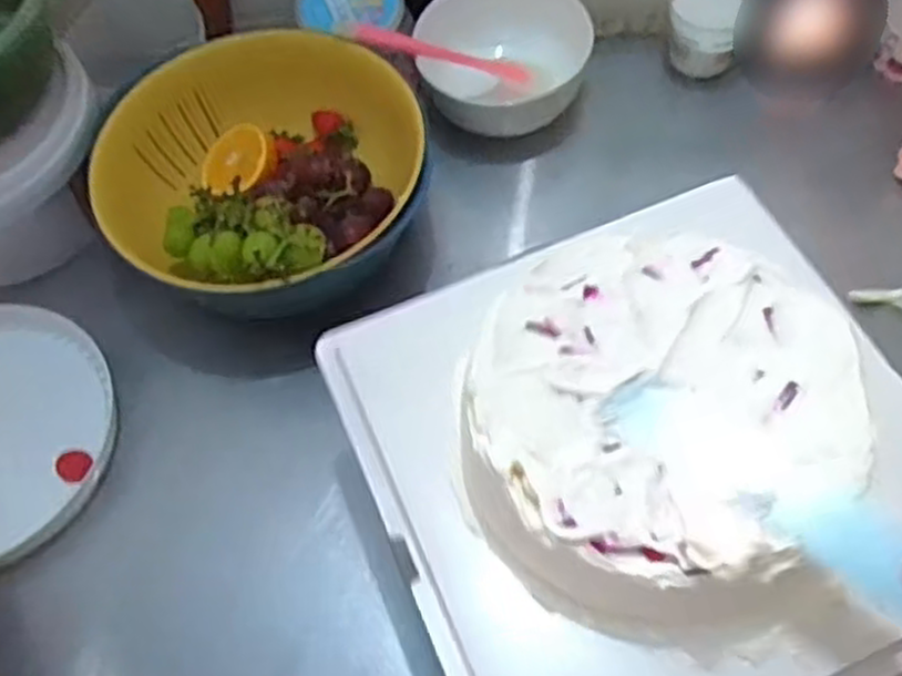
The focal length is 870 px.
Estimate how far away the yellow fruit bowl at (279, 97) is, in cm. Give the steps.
Edge pixels: (88, 173), (427, 173)
True span ≈ 26.7 cm
Apparent span = 427 − 88 = 339 px
Distance from the camera = focal length × true span / apparent span = 870 × 26.7 / 339 = 68.5 cm
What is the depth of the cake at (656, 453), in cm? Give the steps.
Edge pixels: (467, 429), (873, 429)
True span ≈ 19.7 cm
Apparent span = 873 − 467 = 406 px
Distance from the camera = focal length × true span / apparent span = 870 × 19.7 / 406 = 42.2 cm
